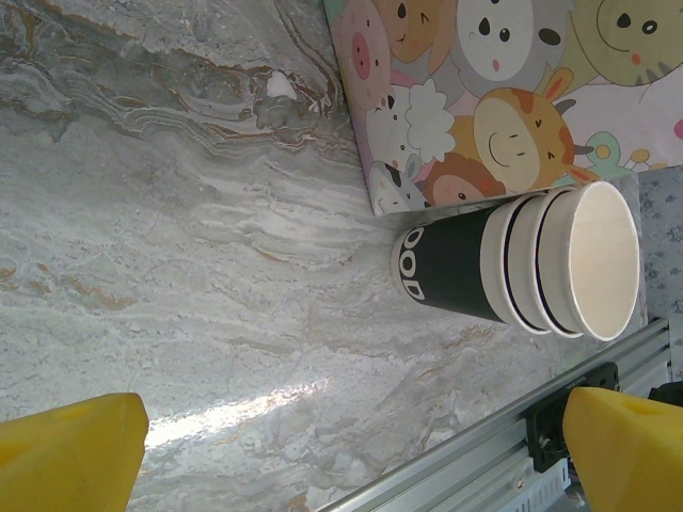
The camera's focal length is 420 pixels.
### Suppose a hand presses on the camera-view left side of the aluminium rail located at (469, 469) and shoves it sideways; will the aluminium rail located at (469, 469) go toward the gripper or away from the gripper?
Away from the gripper

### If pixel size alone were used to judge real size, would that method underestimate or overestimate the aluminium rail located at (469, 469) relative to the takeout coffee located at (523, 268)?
Underestimate

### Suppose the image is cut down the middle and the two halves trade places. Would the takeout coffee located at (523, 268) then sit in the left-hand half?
Yes

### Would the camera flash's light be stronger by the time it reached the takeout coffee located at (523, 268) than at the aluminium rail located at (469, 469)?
Yes

